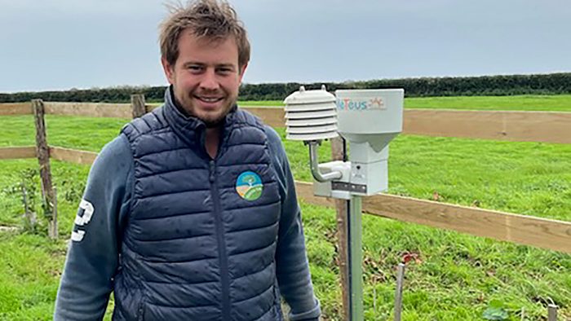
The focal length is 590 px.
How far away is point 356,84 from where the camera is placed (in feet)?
44.3

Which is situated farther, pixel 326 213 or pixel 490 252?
pixel 326 213

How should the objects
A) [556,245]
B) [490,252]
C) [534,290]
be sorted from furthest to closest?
1. [490,252]
2. [534,290]
3. [556,245]

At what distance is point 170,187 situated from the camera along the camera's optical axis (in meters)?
1.35

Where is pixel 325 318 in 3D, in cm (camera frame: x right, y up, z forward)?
(21, -84, 314)

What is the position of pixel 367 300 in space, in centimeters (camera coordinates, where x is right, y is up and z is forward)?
(46, -78, 331)

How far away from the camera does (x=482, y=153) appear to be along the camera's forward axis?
838 centimetres

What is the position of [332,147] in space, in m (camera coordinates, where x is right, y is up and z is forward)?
(0.22, 0.06, 2.74)

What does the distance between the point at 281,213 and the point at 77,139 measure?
402 inches

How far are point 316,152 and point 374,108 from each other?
8.3 inches

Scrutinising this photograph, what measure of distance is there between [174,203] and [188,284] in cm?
19

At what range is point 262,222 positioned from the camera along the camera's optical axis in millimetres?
1449

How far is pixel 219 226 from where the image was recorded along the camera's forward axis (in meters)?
1.37

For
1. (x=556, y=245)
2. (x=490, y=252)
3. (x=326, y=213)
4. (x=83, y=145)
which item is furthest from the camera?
(x=83, y=145)

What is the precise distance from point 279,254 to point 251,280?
0.26 meters

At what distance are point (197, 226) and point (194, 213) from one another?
29 millimetres

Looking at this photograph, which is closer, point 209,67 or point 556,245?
point 209,67

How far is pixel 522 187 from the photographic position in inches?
230

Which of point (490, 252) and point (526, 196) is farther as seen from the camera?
point (526, 196)

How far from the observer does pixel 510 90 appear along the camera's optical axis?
23062mm

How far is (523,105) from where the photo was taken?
49.9 feet

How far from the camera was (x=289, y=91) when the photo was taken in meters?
21.5

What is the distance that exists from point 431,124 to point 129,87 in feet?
68.1
